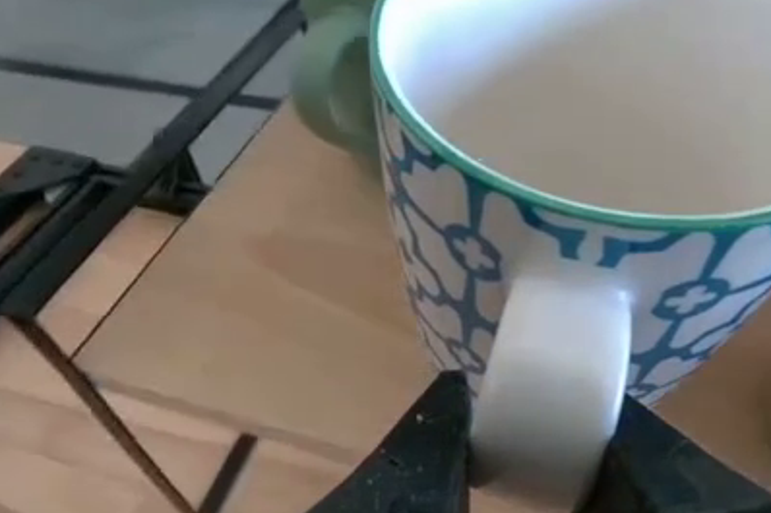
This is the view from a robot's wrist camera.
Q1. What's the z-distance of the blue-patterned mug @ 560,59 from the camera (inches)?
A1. About 5in from the camera.

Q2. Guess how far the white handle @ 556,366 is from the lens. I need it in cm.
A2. About 8cm.

